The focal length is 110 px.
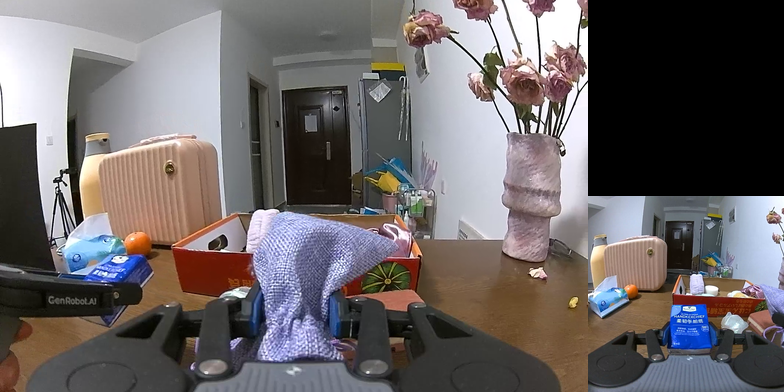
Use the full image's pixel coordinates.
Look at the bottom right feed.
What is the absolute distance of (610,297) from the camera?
312 mm

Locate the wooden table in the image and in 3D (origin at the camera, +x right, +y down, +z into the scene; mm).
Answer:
(630, 319), at (-162, 74, 296)

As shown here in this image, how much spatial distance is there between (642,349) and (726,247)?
263.1 centimetres

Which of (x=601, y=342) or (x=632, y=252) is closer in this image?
(x=601, y=342)

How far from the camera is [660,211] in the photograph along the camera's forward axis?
322.5cm

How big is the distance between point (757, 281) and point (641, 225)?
2596 mm

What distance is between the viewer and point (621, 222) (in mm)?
2084

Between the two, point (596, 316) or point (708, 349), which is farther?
point (596, 316)

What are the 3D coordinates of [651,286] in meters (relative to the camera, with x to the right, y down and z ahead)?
(-0.149, -0.035, 0.468)

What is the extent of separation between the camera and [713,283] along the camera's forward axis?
51.3cm

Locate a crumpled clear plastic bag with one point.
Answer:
(733,322)

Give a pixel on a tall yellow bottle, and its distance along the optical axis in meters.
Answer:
[598, 259], 0.430 meters

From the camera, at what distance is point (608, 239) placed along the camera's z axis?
224.6cm

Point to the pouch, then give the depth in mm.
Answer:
[781,301], 135 mm

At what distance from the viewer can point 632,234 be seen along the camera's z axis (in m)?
2.24

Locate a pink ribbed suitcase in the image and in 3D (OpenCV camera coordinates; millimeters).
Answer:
(636,264), at (-207, -126, 430)

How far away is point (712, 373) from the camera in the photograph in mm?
45

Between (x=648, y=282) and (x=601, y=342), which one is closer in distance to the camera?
(x=601, y=342)

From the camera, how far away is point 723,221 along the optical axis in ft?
7.84

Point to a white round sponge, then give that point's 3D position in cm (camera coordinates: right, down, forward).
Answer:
(711, 290), at (10.5, -1.5, 46.0)

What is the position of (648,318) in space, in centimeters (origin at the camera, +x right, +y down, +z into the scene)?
(-10.8, 7.1, 31.0)

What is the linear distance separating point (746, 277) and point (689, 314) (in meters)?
1.53

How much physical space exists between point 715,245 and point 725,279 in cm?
259.9
